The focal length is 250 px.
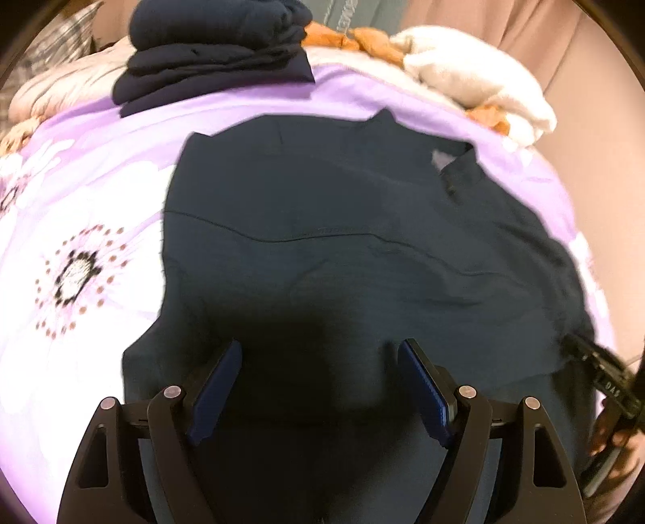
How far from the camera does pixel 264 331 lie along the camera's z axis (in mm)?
118

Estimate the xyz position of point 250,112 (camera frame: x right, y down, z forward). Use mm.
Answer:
(-89, -207, 255)

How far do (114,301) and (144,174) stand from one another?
0.125 m

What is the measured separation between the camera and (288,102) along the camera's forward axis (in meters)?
0.288

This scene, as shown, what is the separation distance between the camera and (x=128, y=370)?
0.095 metres

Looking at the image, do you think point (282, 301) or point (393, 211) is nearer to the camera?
point (282, 301)

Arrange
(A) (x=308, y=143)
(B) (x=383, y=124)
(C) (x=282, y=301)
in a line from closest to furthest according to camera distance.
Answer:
(C) (x=282, y=301), (A) (x=308, y=143), (B) (x=383, y=124)

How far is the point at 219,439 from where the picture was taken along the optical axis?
0.092 meters

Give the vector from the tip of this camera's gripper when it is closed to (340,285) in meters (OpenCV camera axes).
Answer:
(0.011, -0.030, 0.006)

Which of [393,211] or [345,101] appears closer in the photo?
[393,211]

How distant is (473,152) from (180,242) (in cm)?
37.7

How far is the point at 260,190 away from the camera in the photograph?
0.536 ft

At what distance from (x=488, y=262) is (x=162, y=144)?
33.0cm

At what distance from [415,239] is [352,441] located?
0.437 feet

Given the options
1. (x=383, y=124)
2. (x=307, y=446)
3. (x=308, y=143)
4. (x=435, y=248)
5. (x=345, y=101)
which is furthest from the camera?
(x=345, y=101)

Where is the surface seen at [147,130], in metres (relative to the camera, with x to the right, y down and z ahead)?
(-0.202, -0.169, 0.198)

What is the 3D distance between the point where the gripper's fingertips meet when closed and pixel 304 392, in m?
0.031

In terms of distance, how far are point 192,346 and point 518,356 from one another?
0.703ft

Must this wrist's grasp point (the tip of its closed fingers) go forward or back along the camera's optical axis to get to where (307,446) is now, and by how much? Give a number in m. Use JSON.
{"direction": "back", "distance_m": 0.032}

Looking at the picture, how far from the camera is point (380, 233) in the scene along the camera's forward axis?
159 millimetres

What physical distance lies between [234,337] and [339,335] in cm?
5.3

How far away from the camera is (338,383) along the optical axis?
11.4 centimetres

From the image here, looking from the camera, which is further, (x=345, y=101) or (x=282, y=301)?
(x=345, y=101)

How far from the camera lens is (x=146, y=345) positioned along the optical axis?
10.4 centimetres

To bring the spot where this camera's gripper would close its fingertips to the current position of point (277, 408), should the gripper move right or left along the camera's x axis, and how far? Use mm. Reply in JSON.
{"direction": "left", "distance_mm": 21}

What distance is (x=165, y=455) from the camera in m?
0.041

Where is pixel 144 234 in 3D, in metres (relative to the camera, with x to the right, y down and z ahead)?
(-0.129, -0.030, 0.145)
